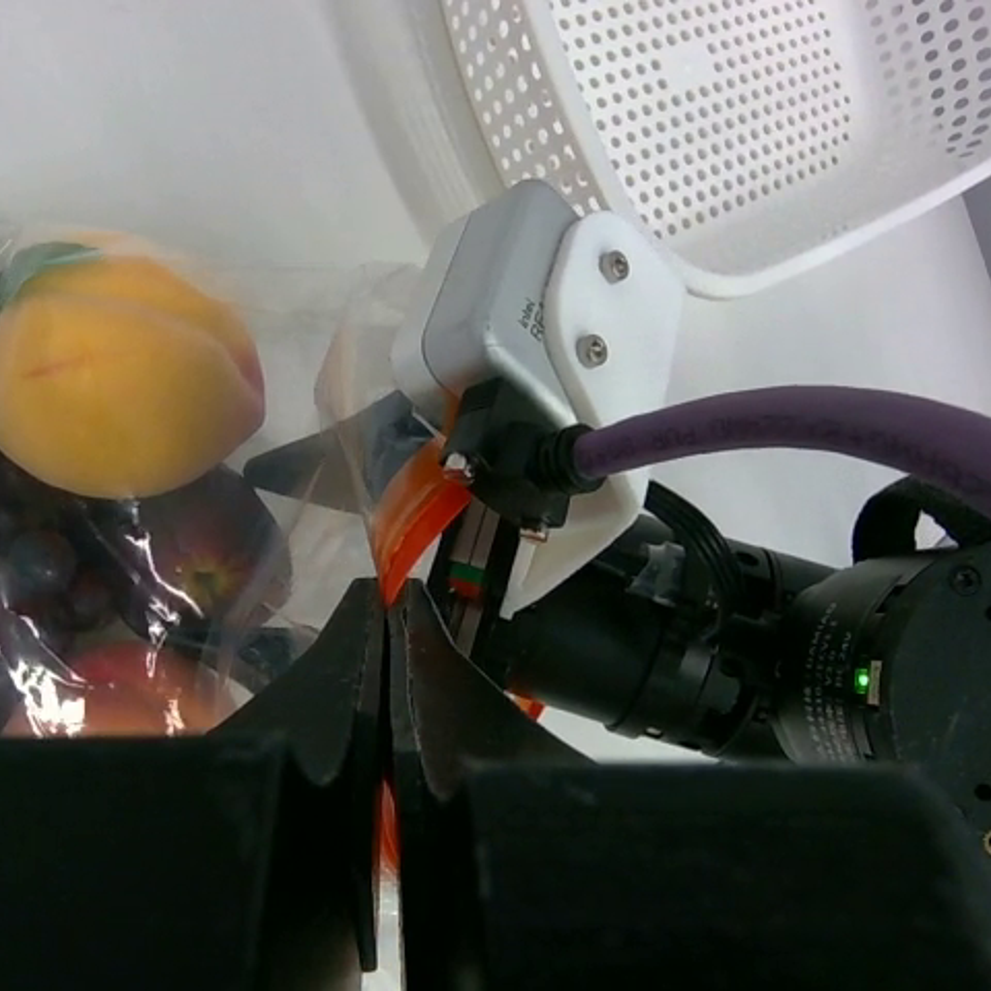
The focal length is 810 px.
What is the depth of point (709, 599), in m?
0.191
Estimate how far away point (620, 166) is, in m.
0.422
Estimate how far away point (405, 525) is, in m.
0.141
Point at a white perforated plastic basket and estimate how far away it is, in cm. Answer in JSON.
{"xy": [769, 133], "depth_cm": 47.4}
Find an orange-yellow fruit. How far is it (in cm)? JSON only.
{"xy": [116, 376], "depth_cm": 22.1}
